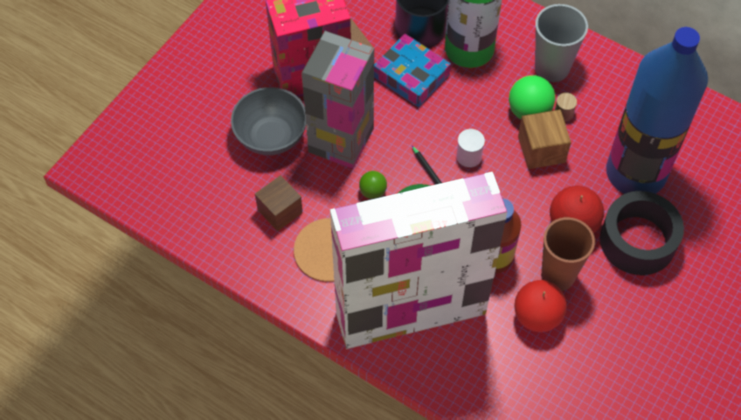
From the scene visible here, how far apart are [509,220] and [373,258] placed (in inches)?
9.69

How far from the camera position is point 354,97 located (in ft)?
5.114

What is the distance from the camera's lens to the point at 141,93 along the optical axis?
1768 millimetres

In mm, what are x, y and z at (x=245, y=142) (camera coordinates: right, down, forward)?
(-178, -97, 1707)

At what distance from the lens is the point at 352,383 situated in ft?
7.455

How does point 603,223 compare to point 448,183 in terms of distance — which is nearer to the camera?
point 448,183

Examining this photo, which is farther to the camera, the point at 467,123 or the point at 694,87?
the point at 467,123

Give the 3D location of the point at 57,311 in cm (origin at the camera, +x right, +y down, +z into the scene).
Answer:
(-61.6, 20.0, 234.5)

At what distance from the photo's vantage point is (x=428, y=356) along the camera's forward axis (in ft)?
5.130

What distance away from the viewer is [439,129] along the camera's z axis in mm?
1737

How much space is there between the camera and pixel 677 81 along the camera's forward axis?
4.798 ft

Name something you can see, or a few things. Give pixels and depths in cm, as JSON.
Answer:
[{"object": "bowl", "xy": [268, 121], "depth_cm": 173.9}, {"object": "ball", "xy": [372, 185], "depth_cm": 164.8}]

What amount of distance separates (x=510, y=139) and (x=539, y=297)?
288mm

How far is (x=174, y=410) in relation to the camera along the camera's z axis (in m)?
2.246

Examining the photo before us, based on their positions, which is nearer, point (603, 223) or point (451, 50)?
point (603, 223)

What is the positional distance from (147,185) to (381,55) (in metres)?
0.403

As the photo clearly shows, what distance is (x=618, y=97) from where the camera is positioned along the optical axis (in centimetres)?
176.5

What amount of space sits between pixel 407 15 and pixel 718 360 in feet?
2.154
